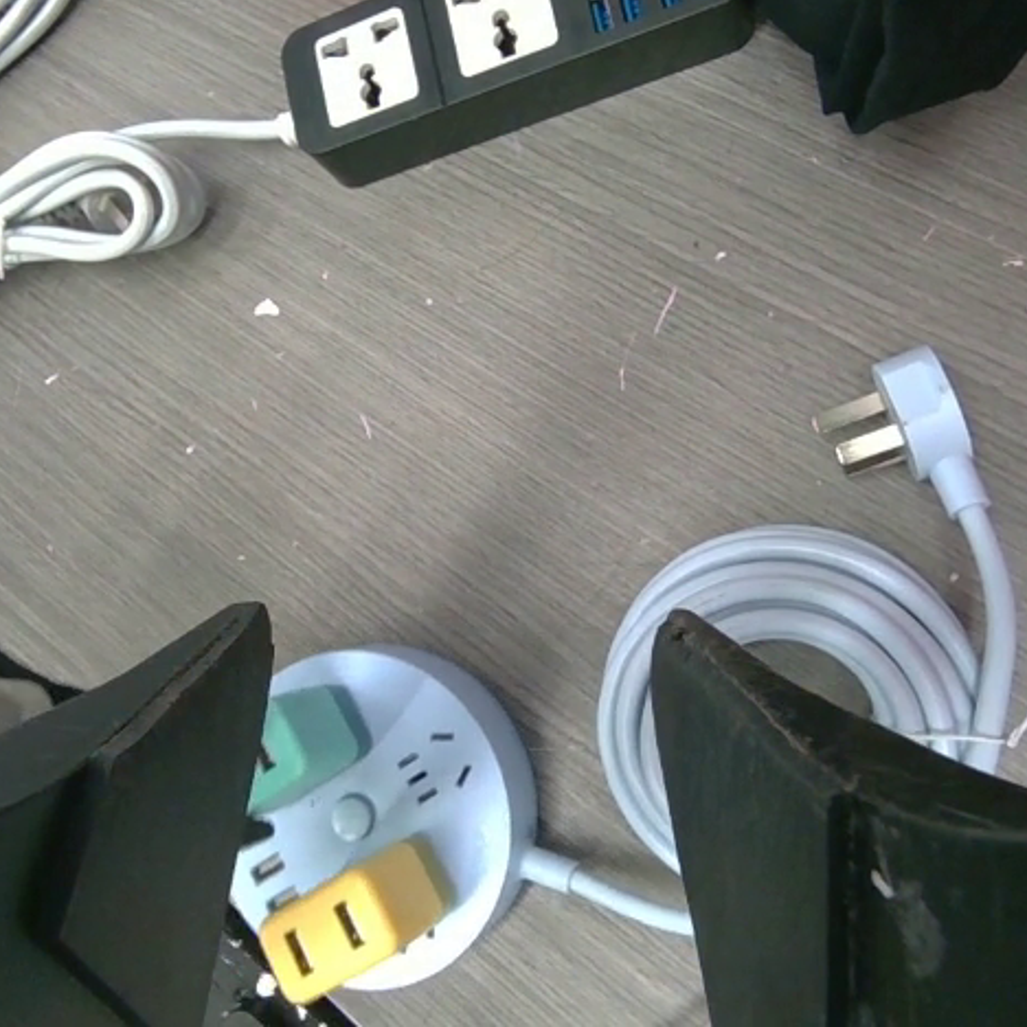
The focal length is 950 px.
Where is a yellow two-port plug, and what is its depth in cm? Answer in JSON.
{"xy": [339, 929], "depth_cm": 25.9}
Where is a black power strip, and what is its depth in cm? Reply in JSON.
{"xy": [468, 55], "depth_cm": 31.4}
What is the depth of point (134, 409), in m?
0.385
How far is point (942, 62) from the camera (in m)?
0.226
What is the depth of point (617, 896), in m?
0.295
